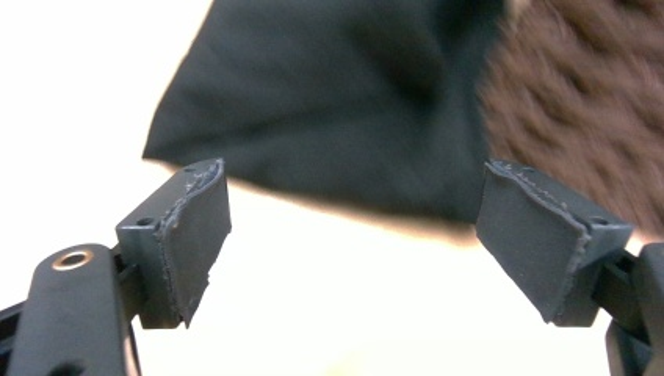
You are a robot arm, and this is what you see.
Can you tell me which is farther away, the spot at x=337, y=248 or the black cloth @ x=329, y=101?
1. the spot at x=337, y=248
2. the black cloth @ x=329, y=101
2. the black cloth @ x=329, y=101
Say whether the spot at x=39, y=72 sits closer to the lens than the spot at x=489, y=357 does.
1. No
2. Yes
1. No
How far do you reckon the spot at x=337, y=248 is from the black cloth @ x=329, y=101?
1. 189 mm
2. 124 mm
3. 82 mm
3. 82 mm
